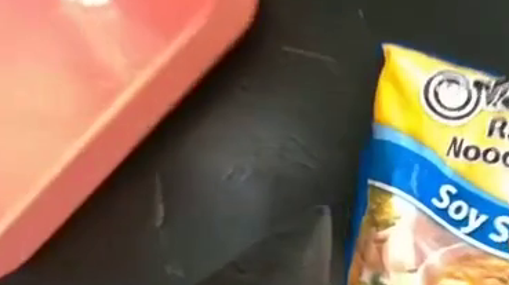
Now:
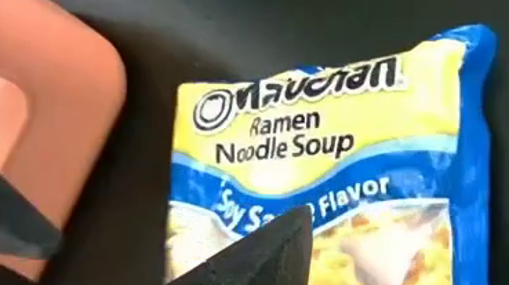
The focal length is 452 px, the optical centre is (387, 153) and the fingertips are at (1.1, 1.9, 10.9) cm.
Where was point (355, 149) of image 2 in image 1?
out of view
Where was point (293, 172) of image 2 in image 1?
out of view
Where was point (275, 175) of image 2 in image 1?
out of view
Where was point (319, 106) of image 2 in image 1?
out of view
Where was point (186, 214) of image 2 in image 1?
[399, 202]
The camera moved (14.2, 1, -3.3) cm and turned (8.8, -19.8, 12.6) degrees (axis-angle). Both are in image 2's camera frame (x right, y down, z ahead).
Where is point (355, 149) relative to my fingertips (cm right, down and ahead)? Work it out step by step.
Same point in image 1: out of view, so can't triangulate
Depth by eye: about 14.3 cm
Right of the camera = (x - centre x) * depth / focal length = (355 - 387) * 14.3 / 452 = -1.0 cm
Down from the camera = (y - centre y) * depth / focal length = (149 - 153) * 14.3 / 452 = -0.1 cm
From the fingertips = (right, down, depth) - fingertips = (-1.0, -0.1, 14.3) - (1.1, 1.9, 10.9) = (-2.1, -2.0, 3.4) cm
Would closing now pinch that exact spot? no
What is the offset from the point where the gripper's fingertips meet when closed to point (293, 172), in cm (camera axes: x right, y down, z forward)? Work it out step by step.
Same point in image 1: out of view, so can't triangulate
Depth by eye: about 15.5 cm
Right of the camera = (x - centre x) * depth / focal length = (293 - 387) * 15.5 / 452 = -3.2 cm
Down from the camera = (y - centre y) * depth / focal length = (172 - 153) * 15.5 / 452 = 0.7 cm
From the fingertips = (right, down, depth) - fingertips = (-3.2, 0.7, 15.5) - (1.1, 1.9, 10.9) = (-4.3, -1.2, 4.6) cm
Would closing now pinch that exact spot? no
